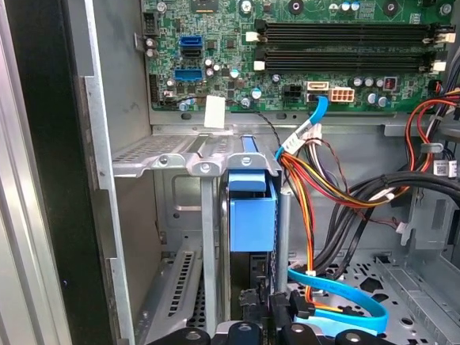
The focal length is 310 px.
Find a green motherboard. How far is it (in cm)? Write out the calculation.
Location: (222, 58)
Edge pixels: (149, 54), (441, 54)
Size in the image = 441 - 149 = 292 px
True size: about 22.9 cm
Distance from the camera = focal length * true size / size in the image = 310 * 22.9 / 292 = 24.3 cm
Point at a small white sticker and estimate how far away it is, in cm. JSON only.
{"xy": [216, 104], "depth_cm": 22.2}
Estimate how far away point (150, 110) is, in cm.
27.5
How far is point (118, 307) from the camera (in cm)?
14.9
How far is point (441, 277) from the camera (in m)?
0.267
